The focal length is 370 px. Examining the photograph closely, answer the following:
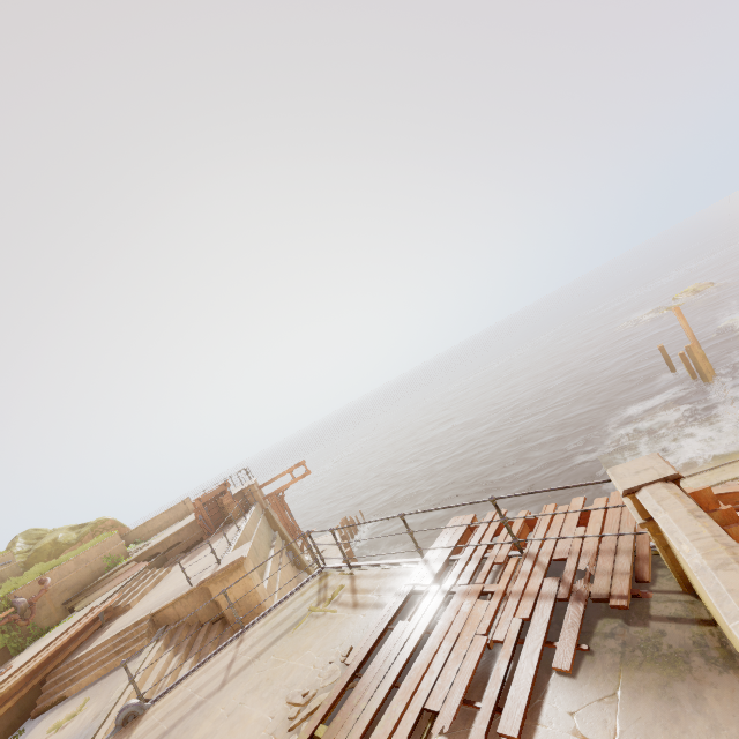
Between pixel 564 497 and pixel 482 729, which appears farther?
pixel 564 497

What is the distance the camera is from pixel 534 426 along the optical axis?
36500 mm

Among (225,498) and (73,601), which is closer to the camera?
(73,601)

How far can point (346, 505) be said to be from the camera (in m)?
45.1

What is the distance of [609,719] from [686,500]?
6.37 feet

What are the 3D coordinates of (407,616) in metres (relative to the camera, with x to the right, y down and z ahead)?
(0.58, 3.83, 5.73)

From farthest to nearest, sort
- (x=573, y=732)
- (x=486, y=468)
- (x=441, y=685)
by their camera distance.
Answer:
(x=486, y=468) > (x=441, y=685) > (x=573, y=732)

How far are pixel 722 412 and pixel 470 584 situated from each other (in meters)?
22.7

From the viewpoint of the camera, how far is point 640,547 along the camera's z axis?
453cm

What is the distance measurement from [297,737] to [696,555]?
493 centimetres

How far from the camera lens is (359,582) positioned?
755cm

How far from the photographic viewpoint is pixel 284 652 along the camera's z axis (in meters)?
6.54

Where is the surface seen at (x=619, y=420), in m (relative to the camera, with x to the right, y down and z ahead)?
(18.69, 3.84, 27.62)

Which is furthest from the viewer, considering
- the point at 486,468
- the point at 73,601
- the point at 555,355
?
the point at 555,355

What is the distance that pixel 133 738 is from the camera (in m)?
6.46

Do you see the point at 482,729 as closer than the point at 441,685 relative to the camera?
Yes

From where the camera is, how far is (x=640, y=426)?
24.1 m

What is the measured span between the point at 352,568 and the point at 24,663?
34.5ft

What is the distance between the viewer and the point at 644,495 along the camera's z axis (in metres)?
3.59

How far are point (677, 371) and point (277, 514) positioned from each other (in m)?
31.5

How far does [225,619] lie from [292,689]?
25.9 feet

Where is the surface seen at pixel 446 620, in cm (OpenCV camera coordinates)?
(104, 340, 500)

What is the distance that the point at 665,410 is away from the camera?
957 inches
